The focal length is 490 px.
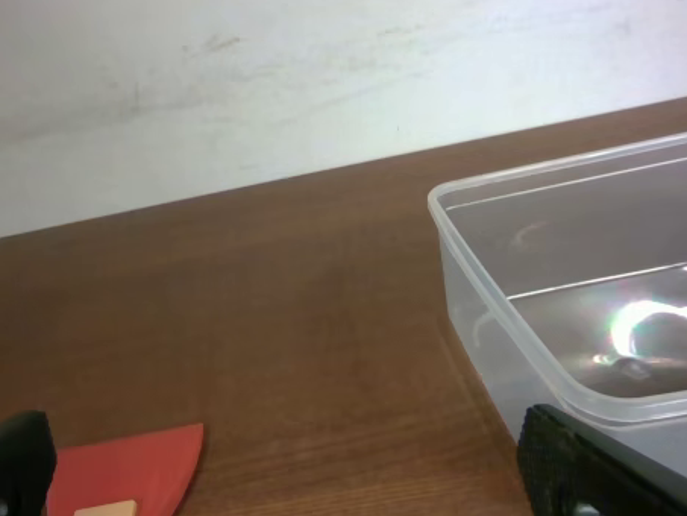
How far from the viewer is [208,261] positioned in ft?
1.543

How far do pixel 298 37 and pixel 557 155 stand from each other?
30.9 centimetres

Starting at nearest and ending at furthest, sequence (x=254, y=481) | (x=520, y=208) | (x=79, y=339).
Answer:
1. (x=254, y=481)
2. (x=520, y=208)
3. (x=79, y=339)

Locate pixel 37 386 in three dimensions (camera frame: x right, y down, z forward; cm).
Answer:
(-23.5, 9.9, 35.3)

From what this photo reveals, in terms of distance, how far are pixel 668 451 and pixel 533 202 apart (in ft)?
0.558

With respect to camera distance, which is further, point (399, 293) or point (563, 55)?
point (563, 55)

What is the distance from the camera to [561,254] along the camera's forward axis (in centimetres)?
35.7

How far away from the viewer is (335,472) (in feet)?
0.886

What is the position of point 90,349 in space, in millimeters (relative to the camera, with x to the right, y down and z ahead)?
(-207, 75, 381)

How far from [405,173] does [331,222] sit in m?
0.124

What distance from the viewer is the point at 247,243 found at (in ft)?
1.602

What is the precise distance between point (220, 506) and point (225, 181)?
0.418 metres

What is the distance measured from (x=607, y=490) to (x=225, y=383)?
29.1 cm

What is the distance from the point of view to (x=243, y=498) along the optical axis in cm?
26.2

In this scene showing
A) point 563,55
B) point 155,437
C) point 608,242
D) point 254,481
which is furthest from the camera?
point 563,55

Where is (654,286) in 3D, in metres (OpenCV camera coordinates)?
(0.215, 0.020, 0.365)

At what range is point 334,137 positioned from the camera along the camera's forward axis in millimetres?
596

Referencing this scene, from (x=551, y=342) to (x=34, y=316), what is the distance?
17.10 inches

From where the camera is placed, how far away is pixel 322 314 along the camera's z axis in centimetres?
38.3

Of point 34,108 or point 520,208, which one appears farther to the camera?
point 34,108

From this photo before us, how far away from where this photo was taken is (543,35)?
22.82 inches

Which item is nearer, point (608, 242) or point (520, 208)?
point (520, 208)

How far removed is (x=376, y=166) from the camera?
59.9cm
